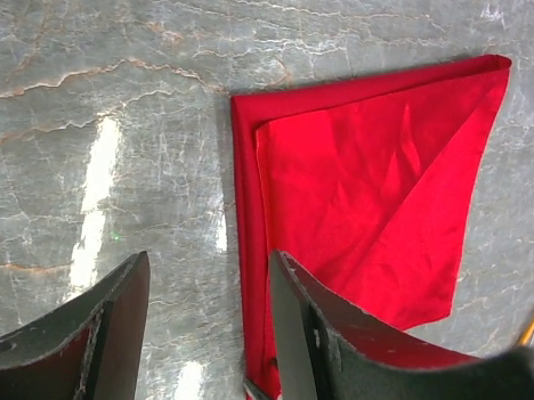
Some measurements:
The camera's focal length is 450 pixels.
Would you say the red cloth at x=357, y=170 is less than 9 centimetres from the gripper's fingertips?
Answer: nope
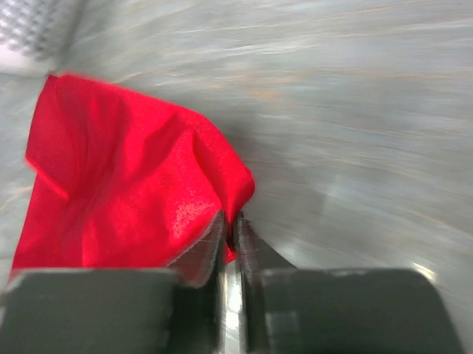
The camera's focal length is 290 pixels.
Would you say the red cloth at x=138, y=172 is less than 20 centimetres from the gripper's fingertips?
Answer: yep
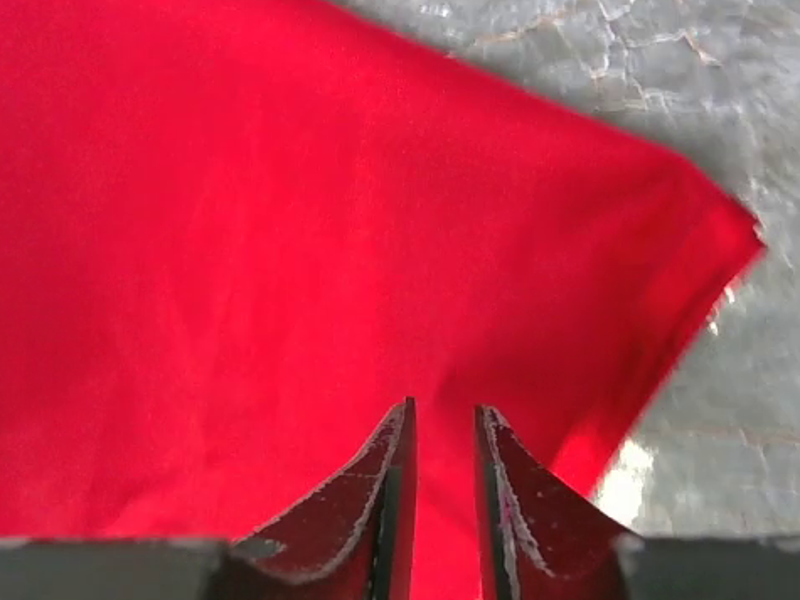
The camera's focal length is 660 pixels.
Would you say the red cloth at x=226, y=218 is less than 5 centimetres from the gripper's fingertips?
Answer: nope
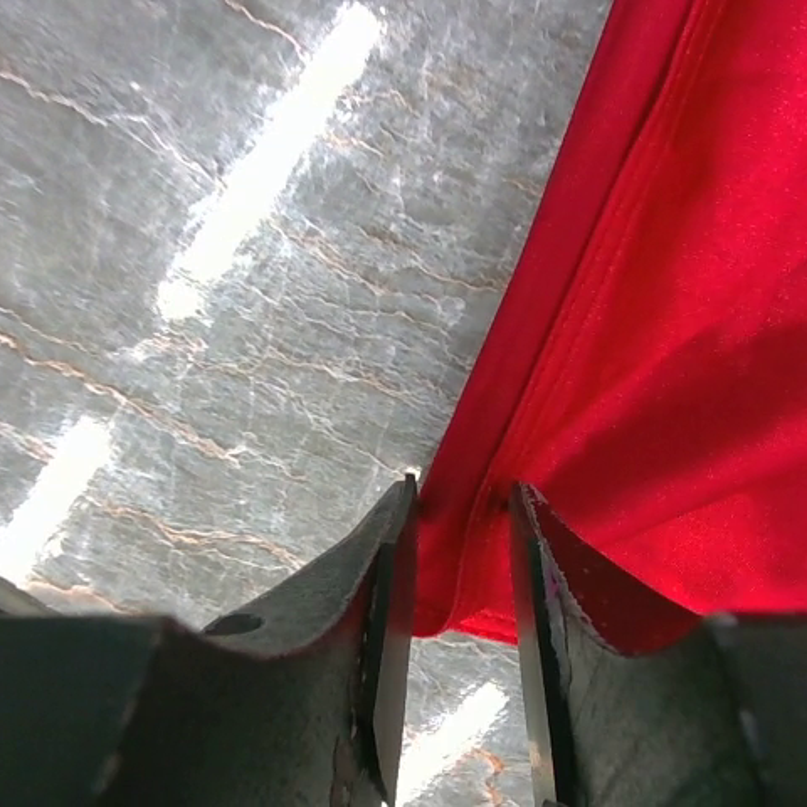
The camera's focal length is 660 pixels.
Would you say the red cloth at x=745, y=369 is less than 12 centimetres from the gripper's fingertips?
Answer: yep
